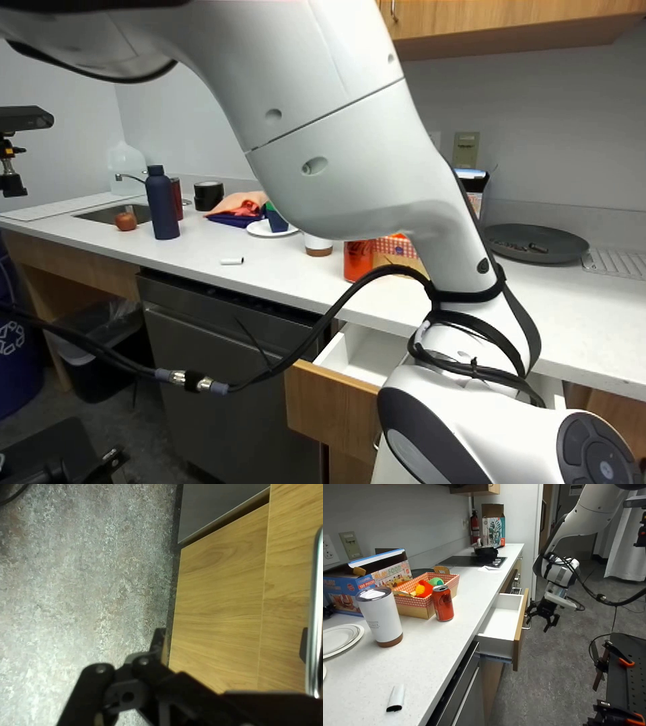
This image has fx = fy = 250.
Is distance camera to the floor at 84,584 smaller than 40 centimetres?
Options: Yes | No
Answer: No
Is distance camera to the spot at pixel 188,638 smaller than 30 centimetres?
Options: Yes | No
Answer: No
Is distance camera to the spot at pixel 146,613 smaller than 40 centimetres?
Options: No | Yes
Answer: No
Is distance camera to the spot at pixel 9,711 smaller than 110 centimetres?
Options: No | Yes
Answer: Yes
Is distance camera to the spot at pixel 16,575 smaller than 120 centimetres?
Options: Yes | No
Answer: Yes
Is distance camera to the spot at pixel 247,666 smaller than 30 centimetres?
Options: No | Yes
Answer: No
